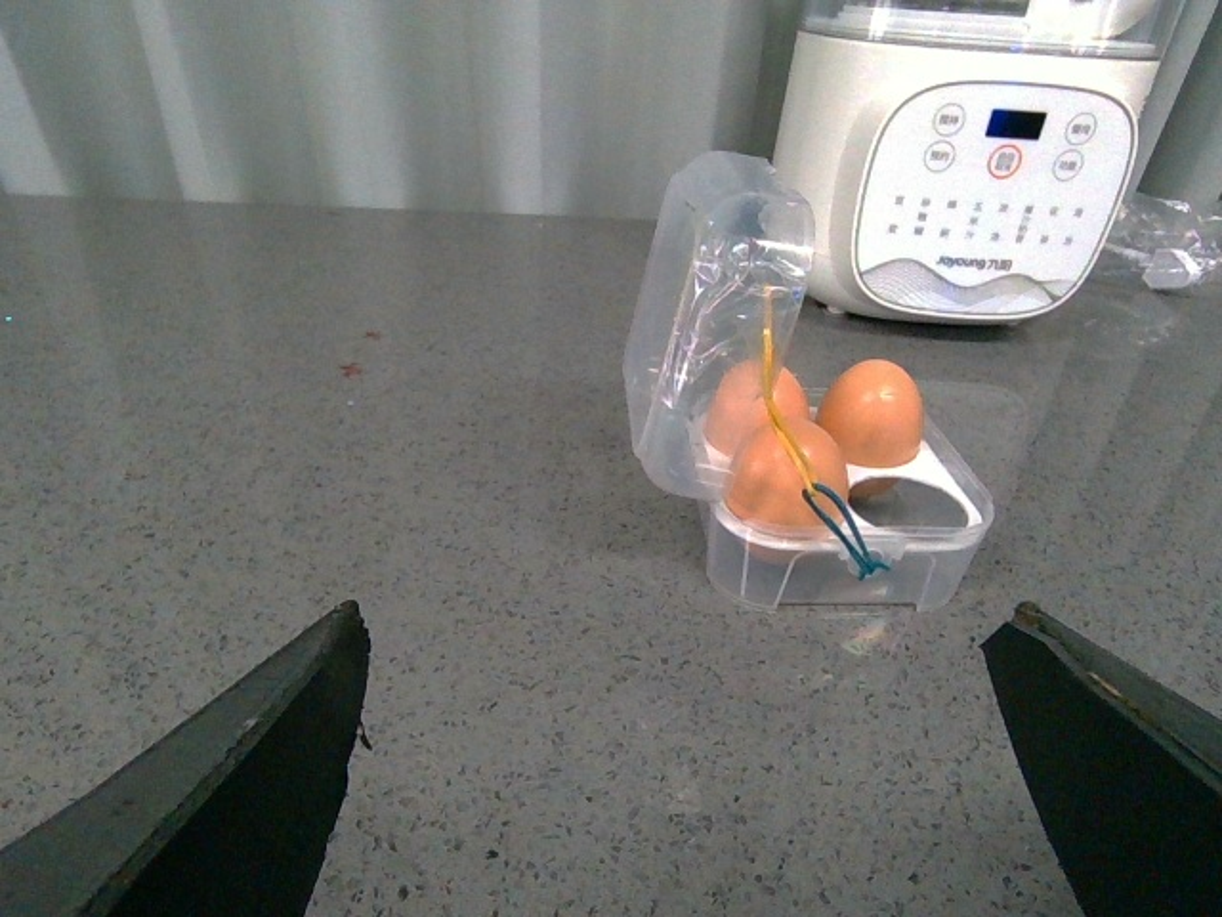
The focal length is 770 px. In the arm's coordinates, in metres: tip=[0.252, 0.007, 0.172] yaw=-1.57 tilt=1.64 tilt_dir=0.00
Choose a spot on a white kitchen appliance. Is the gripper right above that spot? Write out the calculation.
White kitchen appliance: pixel (976, 170)
Spot straight below the gripper: below the image
Error right in the image ≈ 0.197 m
Error up in the image ≈ 0.375 m
Image right, in the arm's axes = (cos(yaw), sin(yaw)) = (cos(-1.57), sin(-1.57)) = (0.001, -1.000)
Image up, in the arm's axes = (-sin(yaw), cos(yaw)) = (1.000, 0.001)
Move = error right × image right + error up × image up = 0.197 × (0.001, -1.000) + 0.375 × (1.000, 0.001) = (0.375, -0.197) m
New position = tip + move = (0.252, 0.007) + (0.375, -0.197) = (0.627, -0.190) m
Length of the move = √(0.375² + (-0.197)²) = 0.424 m
Lined up (within 0.02 m)? 0.424 ≥ 0.02, so no
